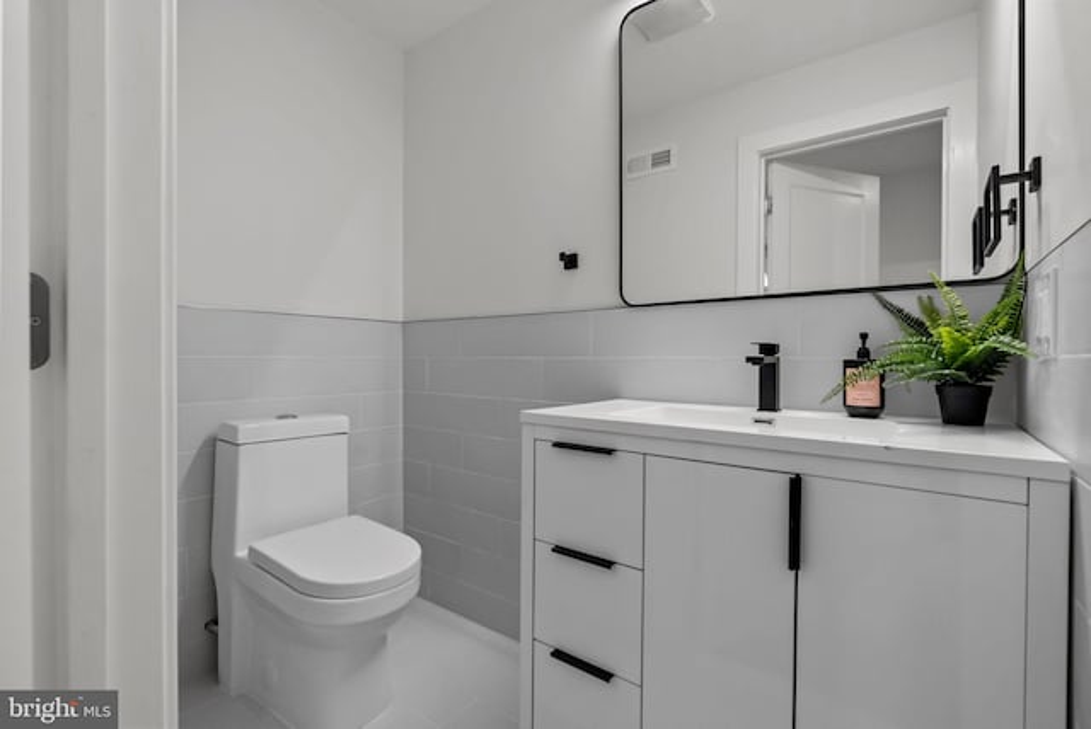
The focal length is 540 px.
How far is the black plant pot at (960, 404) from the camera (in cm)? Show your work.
Opposite edges: (935, 391), (992, 391)
Actual size ≈ 11.9 cm
Apparent size = 992 - 935 = 57 px
Distance from the camera = focal length * actual size / apparent size = 540 * 11.9 / 57 = 112.7 cm
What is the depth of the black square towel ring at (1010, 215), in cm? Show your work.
Opposite edges: (1041, 157), (973, 274)
Actual size ≈ 26.4 cm
Apparent size = sqrt((1041 - 973)^2 + (274 - 157)^2) = 135 px
Distance from the camera = focal length * actual size / apparent size = 540 * 26.4 / 135 = 105.6 cm
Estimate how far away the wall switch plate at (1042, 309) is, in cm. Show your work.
Opposite edges: (1042, 272), (1042, 360)
Actual size ≈ 14.0 cm
Apparent size = 360 - 272 = 88 px
Distance from the camera = focal length * actual size / apparent size = 540 * 14.0 / 88 = 85.9 cm
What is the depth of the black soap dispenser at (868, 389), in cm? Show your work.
Opposite edges: (864, 331), (863, 418)
Actual size ≈ 20.9 cm
Apparent size = sqrt((864 - 863)^2 + (418 - 331)^2) = 87 px
Distance from the camera = focal length * actual size / apparent size = 540 * 20.9 / 87 = 129.7 cm
